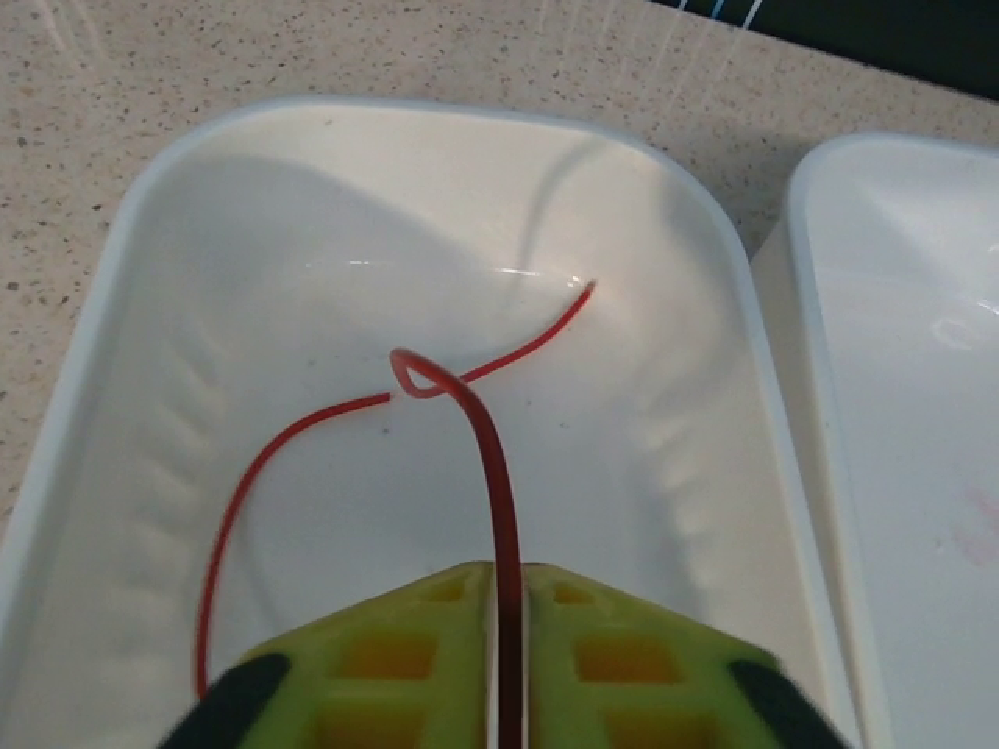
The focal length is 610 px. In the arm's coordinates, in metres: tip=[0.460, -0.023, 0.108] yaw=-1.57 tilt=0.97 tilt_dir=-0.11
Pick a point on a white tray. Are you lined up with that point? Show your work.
White tray: at (94, 312)
Where the gripper would land if lowered vertically: (455, 642)
Offset right in the image ≈ -0.089 m
Offset up in the image ≈ 0.060 m
Image right, in the arm's axes = (cos(yaw), sin(yaw)) = (cos(-1.57), sin(-1.57)) = (0.001, -1.000)
Image up, in the arm's axes = (-sin(yaw), cos(yaw)) = (1.000, 0.001)
Move = offset right × image right + offset up × image up = -0.089 × (0.001, -1.000) + 0.060 × (1.000, 0.001) = (0.060, 0.089) m
New position = tip + move = (0.460, -0.023) + (0.060, 0.089) = (0.520, 0.066) m
Distance to move = √(0.060² + 0.089²) = 0.107 m
Lined up (within 0.02 m)? 0.107 ≥ 0.02, so no
